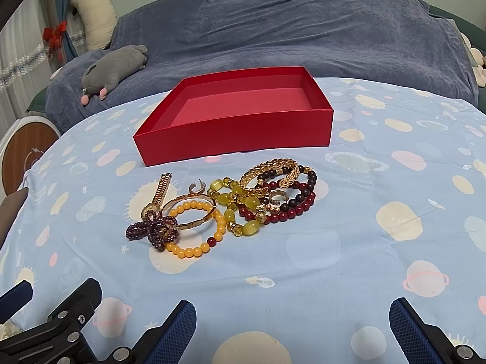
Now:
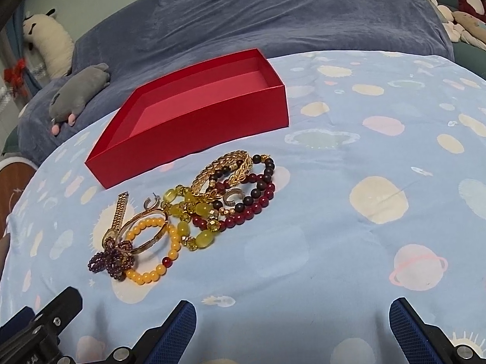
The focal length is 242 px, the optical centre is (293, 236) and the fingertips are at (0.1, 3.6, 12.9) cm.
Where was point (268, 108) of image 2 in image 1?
[314, 127]
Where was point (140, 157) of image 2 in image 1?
[186, 145]
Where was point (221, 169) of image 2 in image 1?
[269, 171]
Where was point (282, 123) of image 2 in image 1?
[323, 143]
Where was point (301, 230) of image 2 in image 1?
[337, 235]
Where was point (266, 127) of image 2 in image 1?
[309, 143]
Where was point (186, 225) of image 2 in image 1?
[232, 213]
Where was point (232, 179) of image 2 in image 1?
[282, 182]
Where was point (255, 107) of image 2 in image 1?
[302, 123]
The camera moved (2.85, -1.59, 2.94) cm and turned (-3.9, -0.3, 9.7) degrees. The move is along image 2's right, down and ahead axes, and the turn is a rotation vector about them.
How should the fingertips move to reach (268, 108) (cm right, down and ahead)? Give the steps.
In image 1: (314, 127)
Lens distortion: too large to triangulate
Depth ~ 21.6 cm
Right of the camera ~ -2.5 cm
Down from the camera ~ -12.8 cm
Offset = (right, down, depth) - fingertips = (-2.5, -12.8, 21.6) - (0.1, 3.6, 12.9) = (-2.6, -16.4, 8.7) cm
Would the fingertips close on that exact spot? no
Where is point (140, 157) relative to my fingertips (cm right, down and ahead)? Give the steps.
In image 1: (186, 145)
Lens distortion: too large to triangulate
Depth ~ 21.4 cm
Right of the camera ~ -16.7 cm
Down from the camera ~ -8.7 cm
Offset = (right, down, depth) - fingertips = (-16.7, -8.7, 21.4) - (0.1, 3.6, 12.9) = (-16.8, -12.3, 8.5) cm
Would the fingertips close on that exact spot? no
